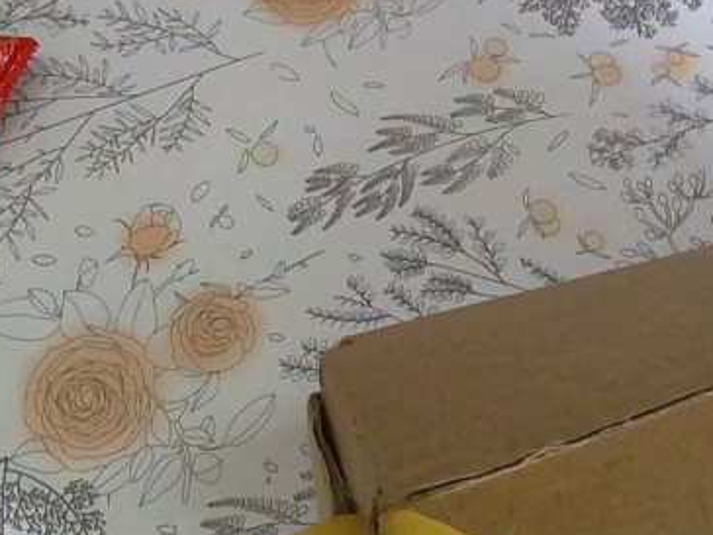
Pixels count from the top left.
Input: If I'm looking through this camera, how far away is pixel (265, 108)? Use cm. Round it.
Output: About 27 centimetres.
Input: distance from camera to pixel (651, 24)? Use cm. Round it.
Output: About 30 centimetres.
Input: Pixel (208, 345) vs pixel (365, 71), which is nearer the lens?
Output: Pixel (208, 345).
